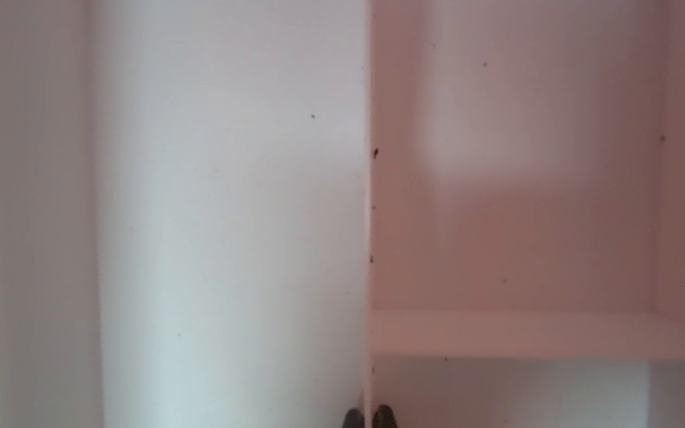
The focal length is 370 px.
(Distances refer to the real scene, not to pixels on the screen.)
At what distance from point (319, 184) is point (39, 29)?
0.072 metres

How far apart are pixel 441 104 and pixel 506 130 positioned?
1.8 cm

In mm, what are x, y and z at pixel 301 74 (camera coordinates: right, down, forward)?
(-10, -34, 97)

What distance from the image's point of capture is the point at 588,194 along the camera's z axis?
0.301 feet

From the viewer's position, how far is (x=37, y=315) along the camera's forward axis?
0.091m

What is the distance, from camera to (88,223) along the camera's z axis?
4.09 inches

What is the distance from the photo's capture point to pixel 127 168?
0.104m

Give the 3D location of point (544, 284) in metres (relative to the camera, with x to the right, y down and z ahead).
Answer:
(0.057, 0.018, 0.098)

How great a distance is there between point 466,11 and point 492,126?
28mm

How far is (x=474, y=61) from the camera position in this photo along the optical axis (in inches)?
3.68

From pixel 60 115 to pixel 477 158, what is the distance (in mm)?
105

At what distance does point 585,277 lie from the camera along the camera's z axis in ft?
0.311

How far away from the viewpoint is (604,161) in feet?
0.297

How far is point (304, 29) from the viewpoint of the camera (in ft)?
0.316

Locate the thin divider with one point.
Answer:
[367, 185]
